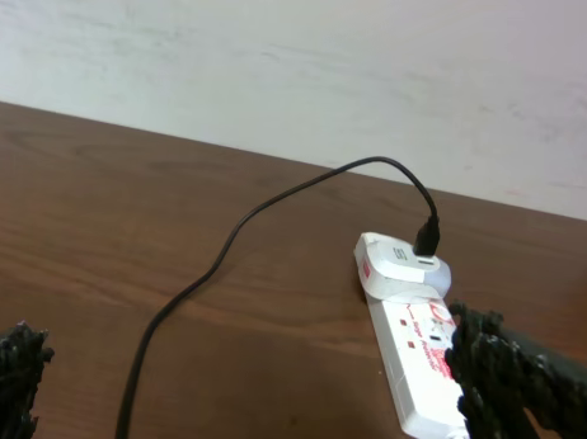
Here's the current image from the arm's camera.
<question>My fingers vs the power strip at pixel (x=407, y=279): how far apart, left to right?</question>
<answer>right: 13.5cm</answer>
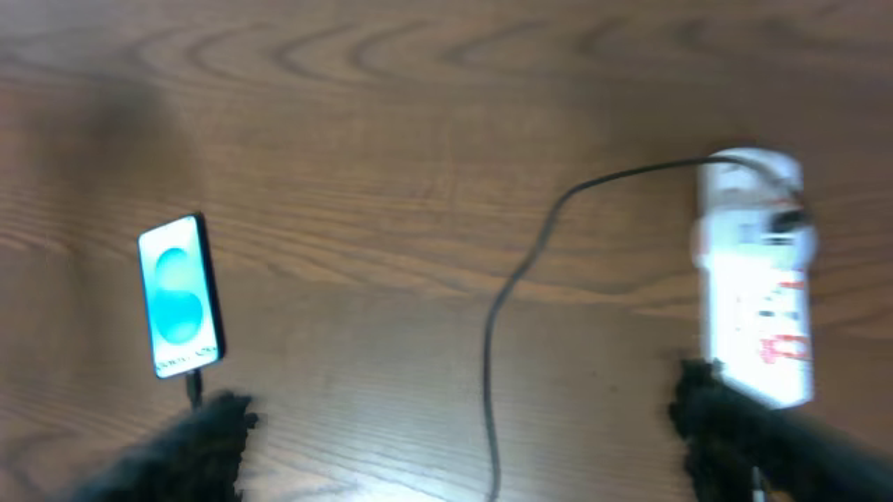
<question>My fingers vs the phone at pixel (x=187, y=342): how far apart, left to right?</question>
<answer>left: 25.4cm</answer>
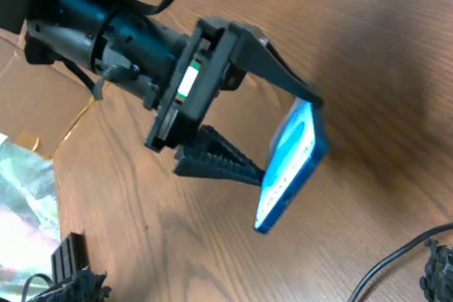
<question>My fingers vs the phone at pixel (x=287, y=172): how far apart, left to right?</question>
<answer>right: 2.1cm</answer>
